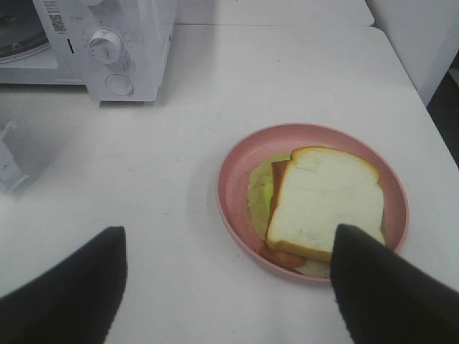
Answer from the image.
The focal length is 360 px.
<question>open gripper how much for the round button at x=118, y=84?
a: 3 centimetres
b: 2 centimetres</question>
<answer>a</answer>
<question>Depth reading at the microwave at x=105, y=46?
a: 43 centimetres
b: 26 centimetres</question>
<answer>a</answer>
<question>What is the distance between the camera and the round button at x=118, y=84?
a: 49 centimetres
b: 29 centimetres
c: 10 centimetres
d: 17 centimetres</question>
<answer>a</answer>
